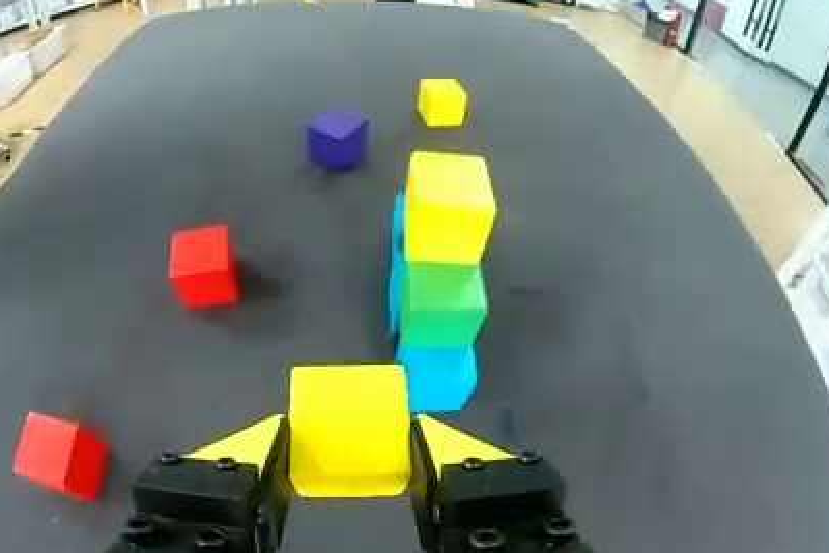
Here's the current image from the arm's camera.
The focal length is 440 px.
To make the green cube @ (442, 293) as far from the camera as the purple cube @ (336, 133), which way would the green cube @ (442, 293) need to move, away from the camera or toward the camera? Away from the camera
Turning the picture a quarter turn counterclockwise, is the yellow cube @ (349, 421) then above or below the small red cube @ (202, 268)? Above
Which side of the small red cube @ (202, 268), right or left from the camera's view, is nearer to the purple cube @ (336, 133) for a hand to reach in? Right
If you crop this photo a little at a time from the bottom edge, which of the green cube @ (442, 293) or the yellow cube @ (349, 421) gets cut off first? The yellow cube
